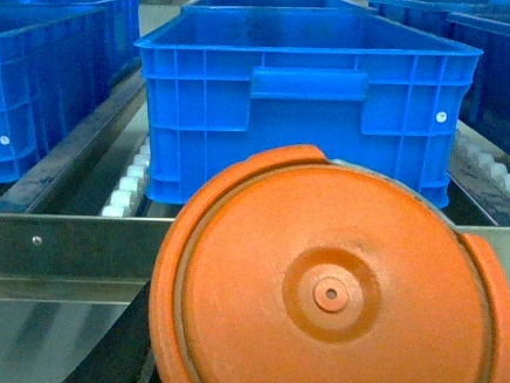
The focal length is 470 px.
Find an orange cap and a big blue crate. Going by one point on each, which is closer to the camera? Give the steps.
Orange cap: at (321, 301), depth ≈ 6.4 cm
Big blue crate: at (245, 82), depth ≈ 43.0 cm
Compare the depths: 6.4 < 43.0
Answer: orange cap
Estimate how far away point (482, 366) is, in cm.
6.2
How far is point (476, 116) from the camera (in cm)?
74.2
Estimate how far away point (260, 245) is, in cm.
6.6
